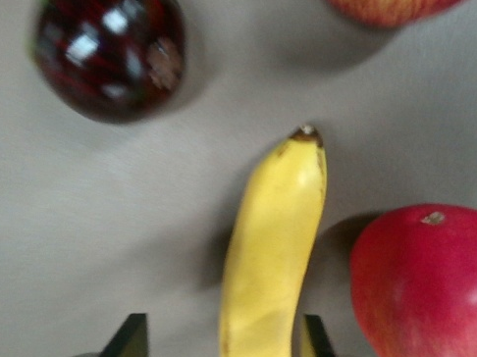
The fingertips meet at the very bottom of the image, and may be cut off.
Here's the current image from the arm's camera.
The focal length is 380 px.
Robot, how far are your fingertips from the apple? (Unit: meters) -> roughly 0.128 metres
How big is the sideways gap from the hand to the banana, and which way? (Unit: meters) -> 0.020 metres right, approximately.
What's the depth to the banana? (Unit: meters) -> About 0.166 metres.
